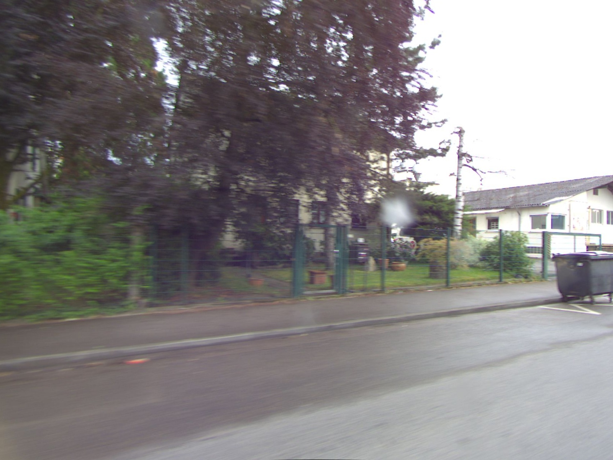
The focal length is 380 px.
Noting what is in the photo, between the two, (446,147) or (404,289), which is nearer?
(404,289)

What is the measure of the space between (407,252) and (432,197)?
326 centimetres

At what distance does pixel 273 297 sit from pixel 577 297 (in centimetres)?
830

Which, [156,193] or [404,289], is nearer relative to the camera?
[156,193]

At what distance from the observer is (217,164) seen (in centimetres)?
691

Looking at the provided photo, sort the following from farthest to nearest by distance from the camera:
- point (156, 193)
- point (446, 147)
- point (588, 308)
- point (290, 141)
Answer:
point (446, 147)
point (588, 308)
point (290, 141)
point (156, 193)

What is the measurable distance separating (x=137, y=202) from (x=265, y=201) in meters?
2.42

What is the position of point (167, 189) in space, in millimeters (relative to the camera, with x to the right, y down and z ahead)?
(-2640, -739, 7277)

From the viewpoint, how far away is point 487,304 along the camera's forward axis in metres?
8.67

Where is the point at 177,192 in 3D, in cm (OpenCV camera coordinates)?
(-238, -67, 706)

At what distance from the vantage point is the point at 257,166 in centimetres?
733

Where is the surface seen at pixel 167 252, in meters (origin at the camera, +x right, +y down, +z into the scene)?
(-2.95, 0.45, 8.12)

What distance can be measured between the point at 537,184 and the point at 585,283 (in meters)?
29.0

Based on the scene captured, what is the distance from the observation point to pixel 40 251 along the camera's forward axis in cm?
664

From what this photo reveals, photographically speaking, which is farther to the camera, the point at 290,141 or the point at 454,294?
the point at 454,294

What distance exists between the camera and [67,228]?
7.97 metres

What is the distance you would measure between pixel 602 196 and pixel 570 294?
101ft

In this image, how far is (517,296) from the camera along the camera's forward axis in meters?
9.54

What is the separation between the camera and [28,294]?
656cm

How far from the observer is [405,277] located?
37.8 ft

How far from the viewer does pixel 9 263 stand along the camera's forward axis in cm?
641

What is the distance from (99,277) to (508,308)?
857cm

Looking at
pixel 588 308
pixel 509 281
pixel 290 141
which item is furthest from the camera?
pixel 509 281
